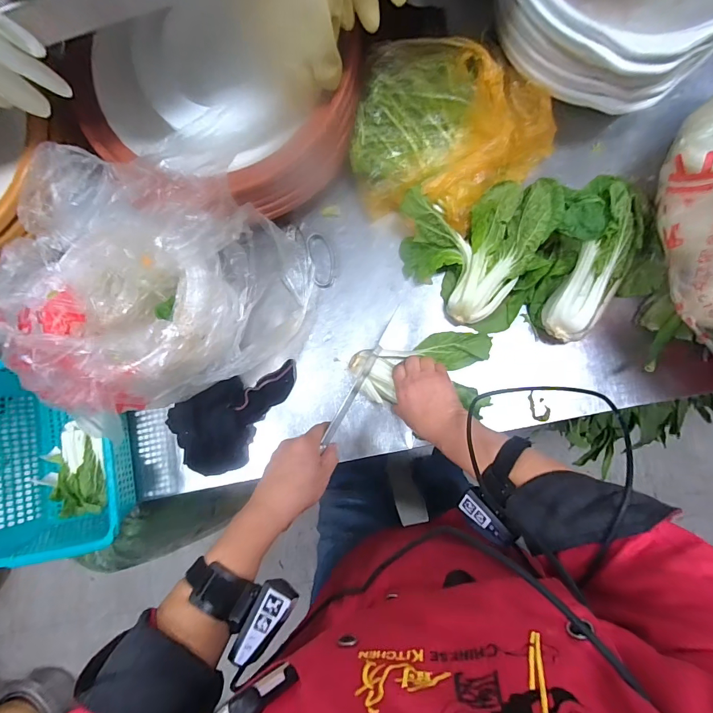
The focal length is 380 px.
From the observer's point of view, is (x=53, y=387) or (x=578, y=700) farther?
(x=53, y=387)

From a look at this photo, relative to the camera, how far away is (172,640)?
1.039 feet

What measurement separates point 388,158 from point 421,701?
55.3 cm

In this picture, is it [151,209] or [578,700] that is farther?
[151,209]

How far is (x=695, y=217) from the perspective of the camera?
1.291 ft

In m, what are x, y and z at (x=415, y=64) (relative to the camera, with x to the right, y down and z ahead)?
(0.075, -0.371, 0.488)

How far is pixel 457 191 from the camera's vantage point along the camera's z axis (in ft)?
1.722

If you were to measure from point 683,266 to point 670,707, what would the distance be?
38.9 cm

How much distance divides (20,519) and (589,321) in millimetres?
890

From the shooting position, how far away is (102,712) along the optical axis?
28.4cm

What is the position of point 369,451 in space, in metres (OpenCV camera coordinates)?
(0.021, 0.146, 0.589)

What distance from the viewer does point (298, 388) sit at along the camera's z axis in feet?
2.031

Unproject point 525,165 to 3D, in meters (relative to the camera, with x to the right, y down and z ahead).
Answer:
(0.249, -0.282, 0.566)

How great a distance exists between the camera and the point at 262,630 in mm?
343

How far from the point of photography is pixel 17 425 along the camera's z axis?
2.041 ft

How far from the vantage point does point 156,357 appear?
45.6cm

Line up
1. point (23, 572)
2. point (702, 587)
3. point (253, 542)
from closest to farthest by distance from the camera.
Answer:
point (702, 587) → point (253, 542) → point (23, 572)

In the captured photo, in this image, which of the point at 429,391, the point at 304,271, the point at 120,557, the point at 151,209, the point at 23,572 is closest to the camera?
the point at 151,209

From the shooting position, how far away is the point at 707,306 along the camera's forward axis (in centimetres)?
37.1

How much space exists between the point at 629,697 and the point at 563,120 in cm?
69.6

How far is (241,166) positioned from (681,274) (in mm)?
481

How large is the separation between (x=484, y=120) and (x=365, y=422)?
45.9cm
